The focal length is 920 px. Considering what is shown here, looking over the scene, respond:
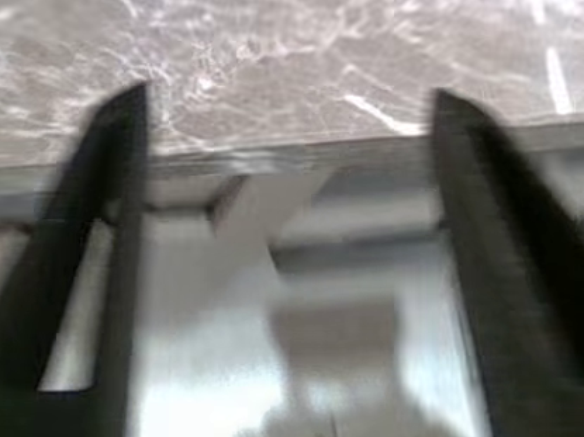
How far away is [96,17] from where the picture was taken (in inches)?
13.72

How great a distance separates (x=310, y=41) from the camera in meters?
0.368

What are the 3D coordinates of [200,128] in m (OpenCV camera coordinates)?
(-0.036, -0.034, 0.346)

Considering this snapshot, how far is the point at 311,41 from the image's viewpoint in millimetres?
368

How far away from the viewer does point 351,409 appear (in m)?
1.212

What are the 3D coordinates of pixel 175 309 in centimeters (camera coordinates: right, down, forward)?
(-12.2, 9.3, 94.2)

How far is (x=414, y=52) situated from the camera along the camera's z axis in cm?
37.8

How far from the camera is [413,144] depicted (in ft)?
1.199

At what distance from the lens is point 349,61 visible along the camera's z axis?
370 millimetres

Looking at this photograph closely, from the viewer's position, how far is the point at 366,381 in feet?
4.022

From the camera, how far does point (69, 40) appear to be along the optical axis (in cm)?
34.3
